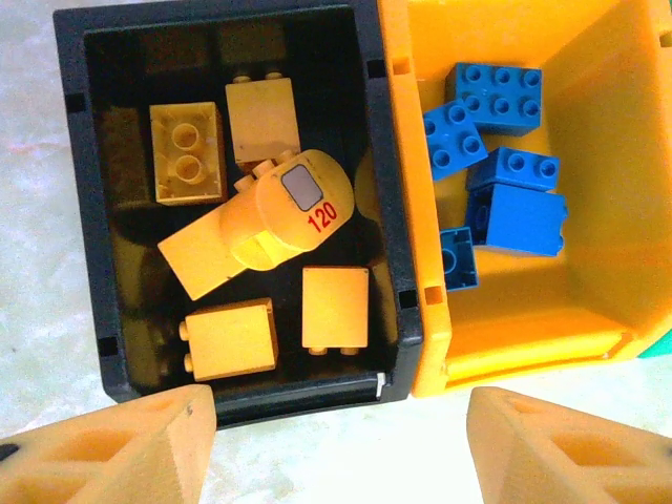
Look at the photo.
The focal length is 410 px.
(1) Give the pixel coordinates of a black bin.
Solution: (386, 158)
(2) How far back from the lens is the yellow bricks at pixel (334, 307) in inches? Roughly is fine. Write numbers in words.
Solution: Eight inches
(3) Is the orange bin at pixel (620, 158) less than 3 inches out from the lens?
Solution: No
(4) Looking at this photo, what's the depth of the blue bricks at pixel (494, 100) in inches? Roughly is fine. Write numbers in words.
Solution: Nine inches
